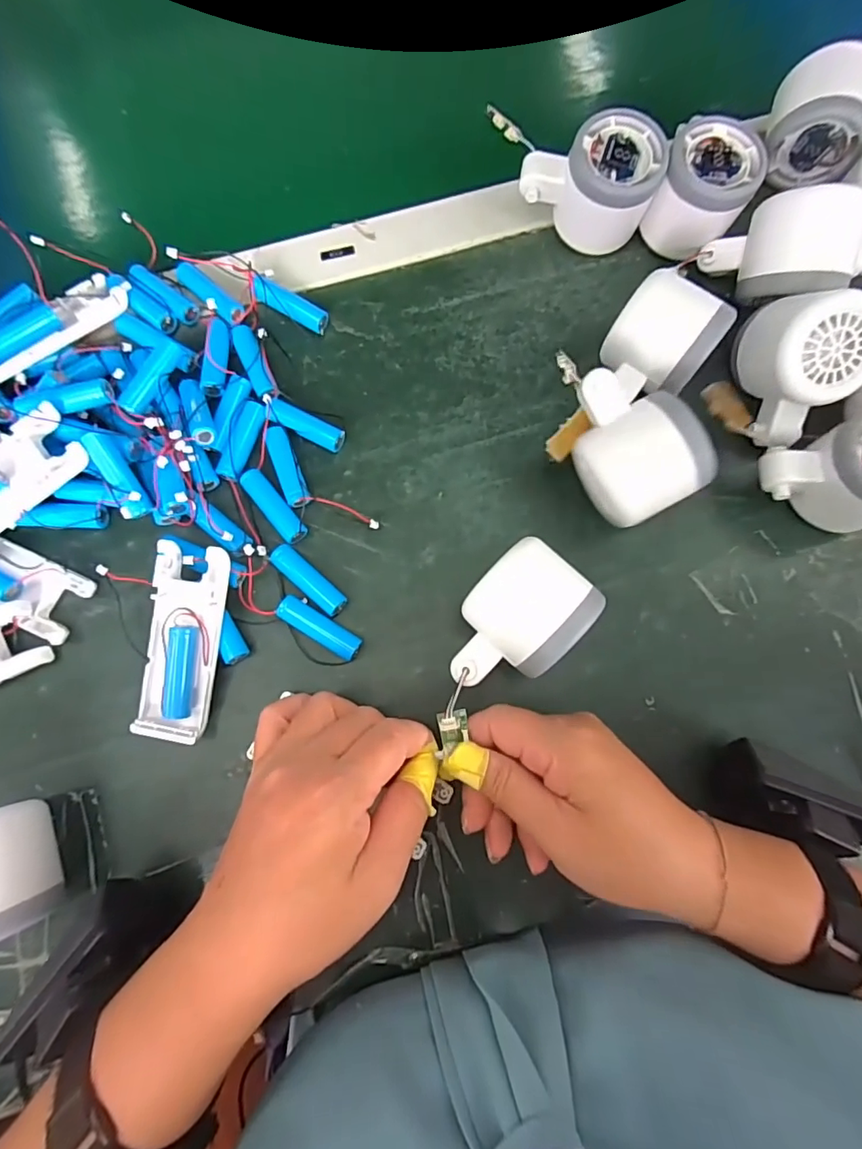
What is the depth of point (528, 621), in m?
0.25
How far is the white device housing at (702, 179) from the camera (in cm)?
33.3
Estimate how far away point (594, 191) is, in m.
0.31
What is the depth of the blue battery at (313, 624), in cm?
29.3
